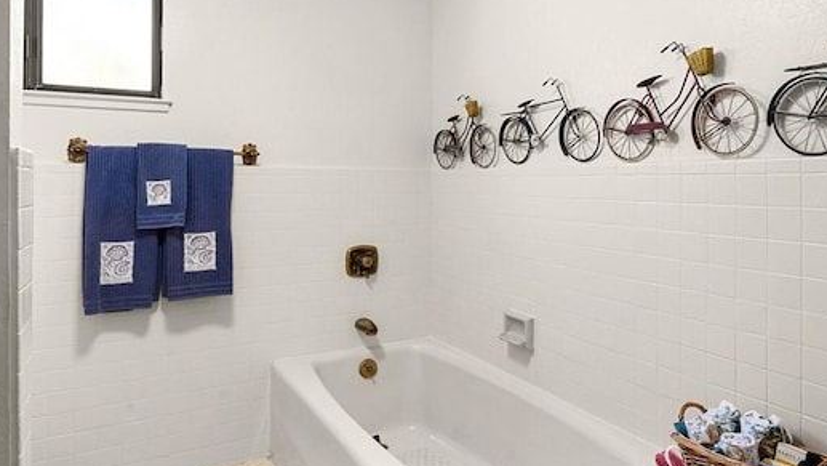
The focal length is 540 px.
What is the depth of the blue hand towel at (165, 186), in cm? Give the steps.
Endpoints: (162, 143), (162, 229)
Actual span ~ 37.3 cm
Apparent span = 229 - 143 = 86 px
Depth = focal length * actual span / apparent span = 540 * 37.3 / 86 = 234.2 cm
